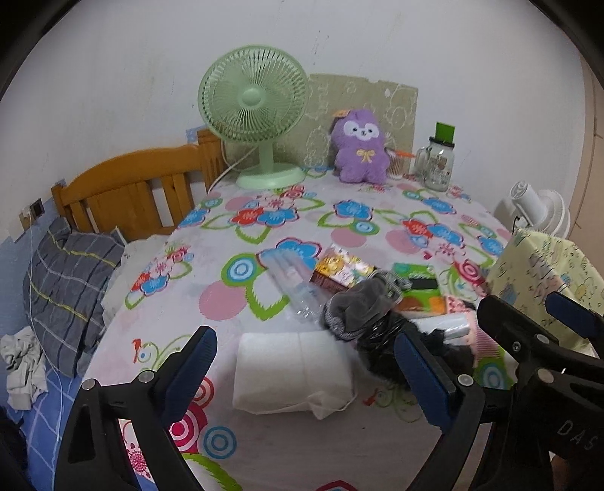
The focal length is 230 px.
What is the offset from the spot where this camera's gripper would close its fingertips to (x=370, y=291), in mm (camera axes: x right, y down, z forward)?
(51, -14, 42)

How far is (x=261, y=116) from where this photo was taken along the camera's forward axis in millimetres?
369

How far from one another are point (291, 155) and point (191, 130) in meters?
0.324

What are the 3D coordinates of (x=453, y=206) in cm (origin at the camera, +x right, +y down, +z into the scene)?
(35.2, -13.5, 45.6)

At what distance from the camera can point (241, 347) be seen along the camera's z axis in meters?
0.185

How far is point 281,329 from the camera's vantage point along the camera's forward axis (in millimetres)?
217

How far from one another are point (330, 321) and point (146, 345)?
19.1 cm

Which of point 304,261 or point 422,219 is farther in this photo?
point 422,219

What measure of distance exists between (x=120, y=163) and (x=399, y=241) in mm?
870

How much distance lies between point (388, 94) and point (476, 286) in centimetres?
56.5

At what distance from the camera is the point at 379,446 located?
0.126m

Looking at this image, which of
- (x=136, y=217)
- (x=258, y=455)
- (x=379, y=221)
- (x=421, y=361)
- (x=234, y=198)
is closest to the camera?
(x=421, y=361)

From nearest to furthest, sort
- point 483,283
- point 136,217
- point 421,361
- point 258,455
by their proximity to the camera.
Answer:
1. point 421,361
2. point 258,455
3. point 483,283
4. point 136,217

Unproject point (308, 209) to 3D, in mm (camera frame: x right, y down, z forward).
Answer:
(7, -99, 417)

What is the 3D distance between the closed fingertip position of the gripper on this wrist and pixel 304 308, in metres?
0.088

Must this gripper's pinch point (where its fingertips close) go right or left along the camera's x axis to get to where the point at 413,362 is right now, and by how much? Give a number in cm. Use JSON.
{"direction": "right", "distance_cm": 4.7}

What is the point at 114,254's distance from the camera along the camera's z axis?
0.617 metres

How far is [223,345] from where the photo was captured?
202 millimetres

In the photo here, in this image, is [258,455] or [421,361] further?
[258,455]

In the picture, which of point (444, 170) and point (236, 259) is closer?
point (236, 259)

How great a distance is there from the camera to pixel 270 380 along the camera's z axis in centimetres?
15.4

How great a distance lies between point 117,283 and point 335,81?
735 millimetres

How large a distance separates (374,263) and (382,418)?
195mm

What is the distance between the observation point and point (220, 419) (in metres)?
0.145

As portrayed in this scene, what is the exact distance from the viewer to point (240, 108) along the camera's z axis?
34.8 cm

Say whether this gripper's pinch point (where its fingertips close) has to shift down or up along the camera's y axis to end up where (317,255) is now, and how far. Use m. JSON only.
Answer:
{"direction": "up", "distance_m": 0.046}

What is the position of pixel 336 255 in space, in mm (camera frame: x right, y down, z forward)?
(33, -8, 244)
